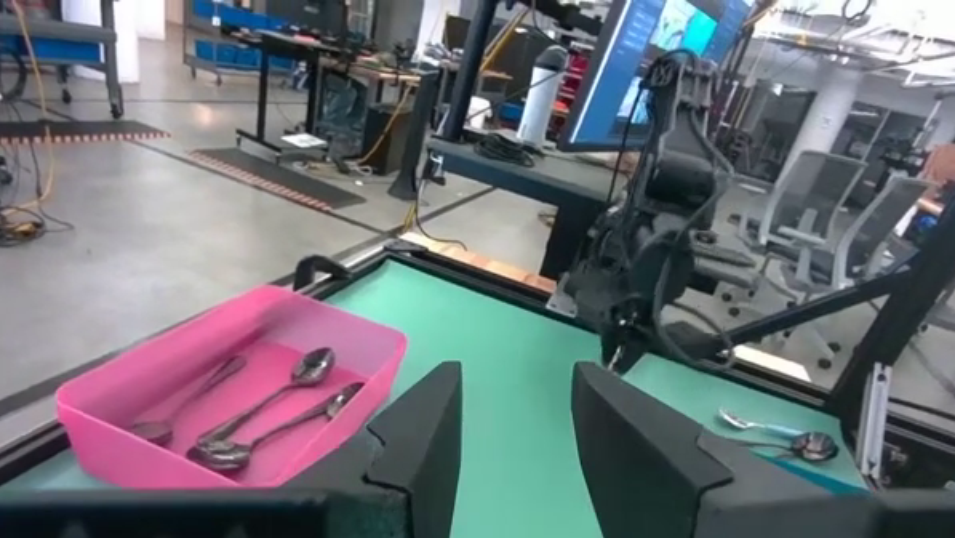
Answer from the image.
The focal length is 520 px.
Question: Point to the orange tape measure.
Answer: There isn't an orange tape measure in this view.

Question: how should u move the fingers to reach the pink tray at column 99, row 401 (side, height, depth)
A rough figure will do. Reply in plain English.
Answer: That's 31 cm to the left, 17 cm down and 26 cm forward.

